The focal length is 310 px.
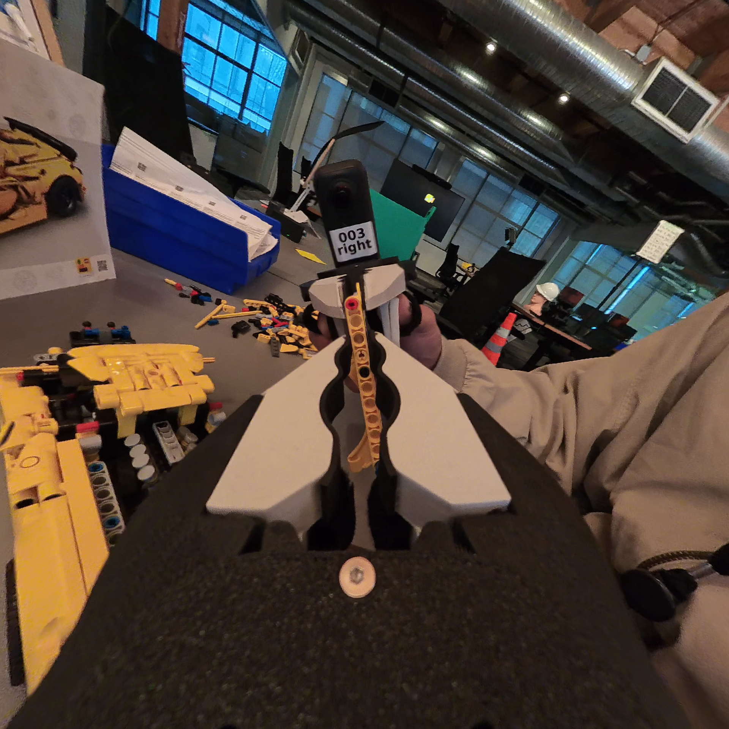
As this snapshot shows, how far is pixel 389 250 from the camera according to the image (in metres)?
1.38

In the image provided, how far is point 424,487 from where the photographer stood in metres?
0.07

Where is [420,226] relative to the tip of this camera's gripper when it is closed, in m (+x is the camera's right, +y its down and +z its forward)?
(0.249, -0.598, 1.200)

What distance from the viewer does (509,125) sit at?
4321 mm

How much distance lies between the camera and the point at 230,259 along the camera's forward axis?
1.445 feet

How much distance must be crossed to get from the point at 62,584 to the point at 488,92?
566.9 cm

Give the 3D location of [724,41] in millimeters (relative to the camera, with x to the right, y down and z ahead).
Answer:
(3207, -2879, 2723)

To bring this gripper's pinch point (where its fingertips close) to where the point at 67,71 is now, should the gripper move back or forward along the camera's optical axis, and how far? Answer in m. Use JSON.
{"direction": "forward", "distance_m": 0.109}

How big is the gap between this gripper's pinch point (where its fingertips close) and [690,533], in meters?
0.31

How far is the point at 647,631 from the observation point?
0.23 m

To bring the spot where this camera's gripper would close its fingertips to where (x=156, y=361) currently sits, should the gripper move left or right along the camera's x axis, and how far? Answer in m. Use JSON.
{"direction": "left", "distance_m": 0.131}

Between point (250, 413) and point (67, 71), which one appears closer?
point (250, 413)

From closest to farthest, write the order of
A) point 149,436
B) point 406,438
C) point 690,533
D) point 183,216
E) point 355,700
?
point 355,700 < point 406,438 < point 149,436 < point 690,533 < point 183,216

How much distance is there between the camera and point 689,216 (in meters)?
4.12

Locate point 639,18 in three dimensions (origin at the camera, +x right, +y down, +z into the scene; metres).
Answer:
(2.579, -3.241, 2.868)

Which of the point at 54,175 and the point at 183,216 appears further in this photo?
the point at 183,216

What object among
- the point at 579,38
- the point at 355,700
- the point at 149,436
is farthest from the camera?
the point at 579,38

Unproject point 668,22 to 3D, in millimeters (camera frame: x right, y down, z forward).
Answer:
(2787, -3135, 2801)

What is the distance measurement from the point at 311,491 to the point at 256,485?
0.01 metres

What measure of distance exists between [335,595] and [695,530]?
0.34m

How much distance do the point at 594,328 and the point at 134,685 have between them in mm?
4580

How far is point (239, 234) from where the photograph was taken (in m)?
0.42

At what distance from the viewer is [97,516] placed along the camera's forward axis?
0.419ft

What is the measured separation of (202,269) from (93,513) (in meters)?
0.40

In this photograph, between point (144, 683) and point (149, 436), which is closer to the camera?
point (144, 683)

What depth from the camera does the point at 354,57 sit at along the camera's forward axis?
4841 millimetres

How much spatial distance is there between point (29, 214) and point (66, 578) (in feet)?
1.06
